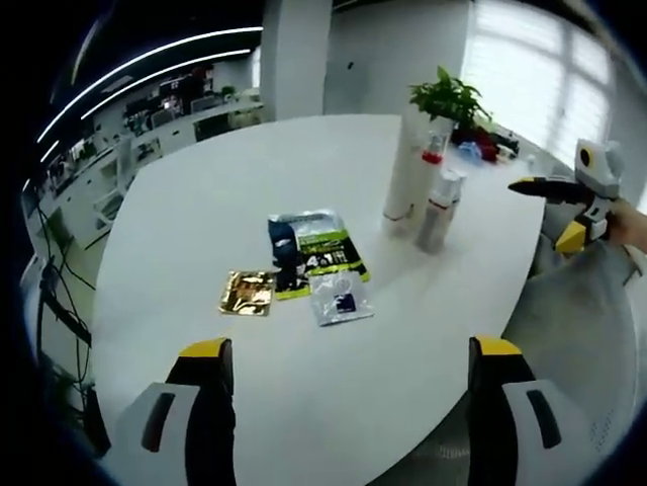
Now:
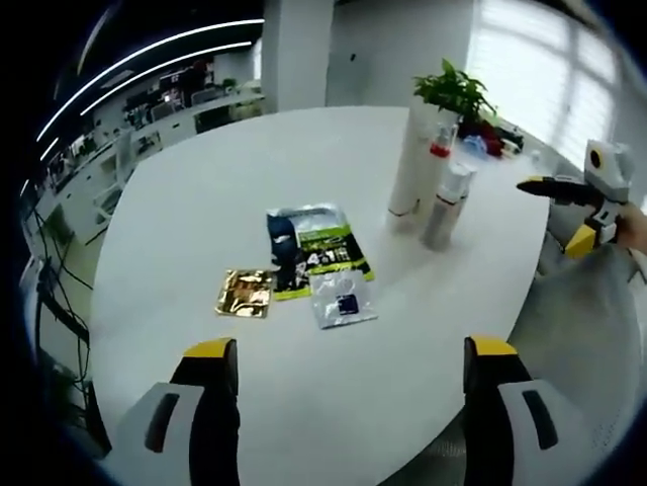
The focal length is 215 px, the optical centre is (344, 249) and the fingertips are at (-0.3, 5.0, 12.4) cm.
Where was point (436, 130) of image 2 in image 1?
[427, 138]
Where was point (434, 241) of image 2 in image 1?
[427, 244]
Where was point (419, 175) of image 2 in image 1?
[412, 181]
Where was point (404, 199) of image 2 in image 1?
[399, 205]
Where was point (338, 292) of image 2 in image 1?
[336, 292]
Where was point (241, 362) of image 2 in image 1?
[235, 362]
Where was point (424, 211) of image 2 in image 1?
[417, 215]
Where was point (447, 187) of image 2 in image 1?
[439, 192]
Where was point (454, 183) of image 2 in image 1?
[445, 188]
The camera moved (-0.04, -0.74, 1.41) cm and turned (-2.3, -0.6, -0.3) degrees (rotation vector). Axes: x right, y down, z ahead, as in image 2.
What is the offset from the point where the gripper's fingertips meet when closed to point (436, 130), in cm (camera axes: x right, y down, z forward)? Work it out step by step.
Same point in image 1: (427, 138)
Lens distortion: too large to triangulate
Depth by eye: about 22.7 cm
Right of the camera: about 11.9 cm
Down from the camera: about -15.4 cm
Offset = (right, down, depth) - fingertips = (11.9, -15.4, 22.7) - (-0.3, 5.0, 12.4) = (12.2, -20.4, 10.3) cm
Between the fingers? no
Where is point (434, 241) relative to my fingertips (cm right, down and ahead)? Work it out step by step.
Same point in image 1: (427, 244)
Lens distortion: small
With the camera's turn undone = (427, 244) rotated by (2.3, 0.6, 0.3) degrees = (430, 236)
Disparity in y = 236 - 241 = -5 px, too small to triangulate
Depth by eye: about 28.7 cm
Right of the camera: about 12.9 cm
Down from the camera: about -1.2 cm
Offset = (right, down, depth) - fingertips = (12.9, -1.2, 28.7) - (-0.3, 5.0, 12.4) = (13.2, -6.2, 16.3) cm
Between the fingers? no
